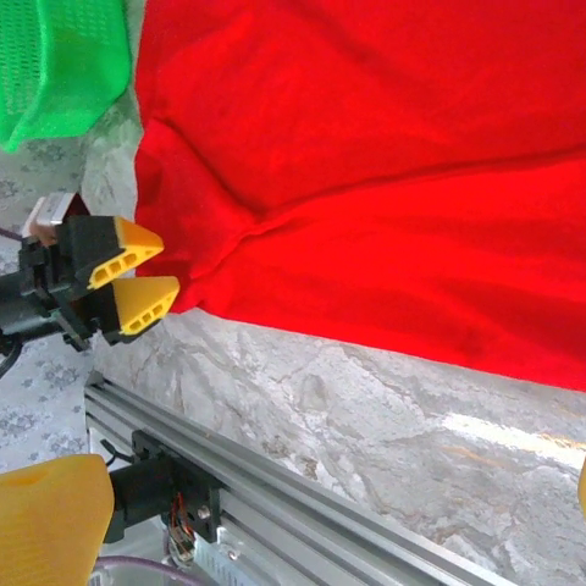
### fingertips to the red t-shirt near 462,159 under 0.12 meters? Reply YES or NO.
NO.

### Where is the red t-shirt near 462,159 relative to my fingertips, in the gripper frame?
0.064 meters right, then 0.029 meters up, then 0.189 meters forward.

